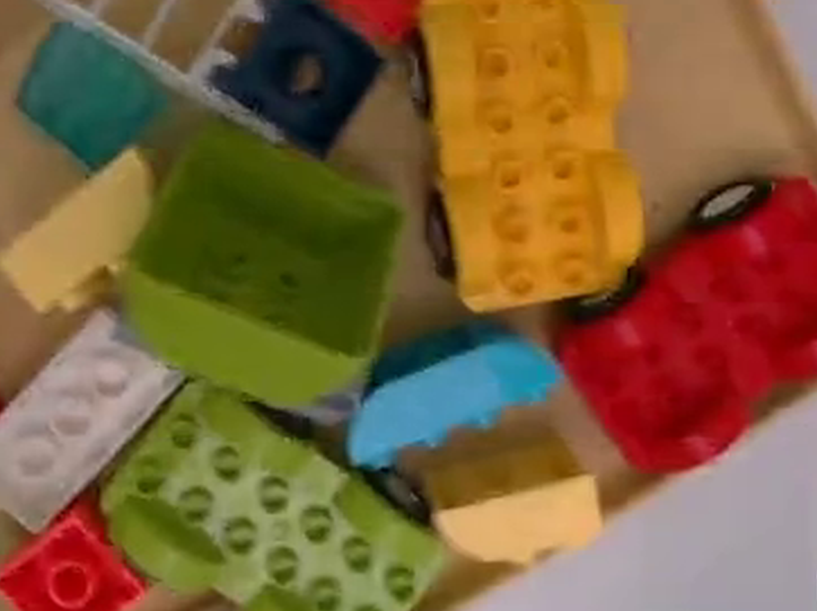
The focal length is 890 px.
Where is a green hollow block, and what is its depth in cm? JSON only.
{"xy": [265, 255], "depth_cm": 24.3}
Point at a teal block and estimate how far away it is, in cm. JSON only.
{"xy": [454, 386], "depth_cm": 25.1}
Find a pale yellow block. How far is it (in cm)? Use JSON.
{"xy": [515, 503], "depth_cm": 25.6}
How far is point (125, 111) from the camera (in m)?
0.24
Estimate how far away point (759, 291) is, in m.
0.26
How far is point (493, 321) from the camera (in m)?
0.28
